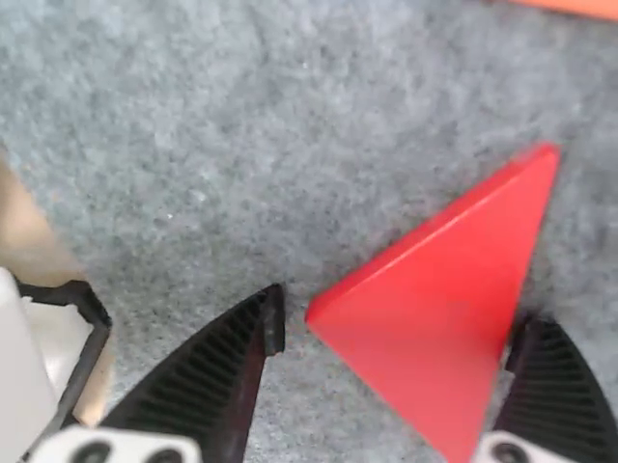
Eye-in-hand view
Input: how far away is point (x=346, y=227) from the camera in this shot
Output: Approximately 10.7 cm.
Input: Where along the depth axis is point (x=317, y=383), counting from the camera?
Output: About 13.2 cm from the camera.
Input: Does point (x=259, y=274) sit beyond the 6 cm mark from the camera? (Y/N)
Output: Y
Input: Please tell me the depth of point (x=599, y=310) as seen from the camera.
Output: About 10.9 cm.
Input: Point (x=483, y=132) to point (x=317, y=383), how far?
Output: That's roughly 8.5 cm.
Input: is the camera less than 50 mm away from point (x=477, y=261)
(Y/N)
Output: N
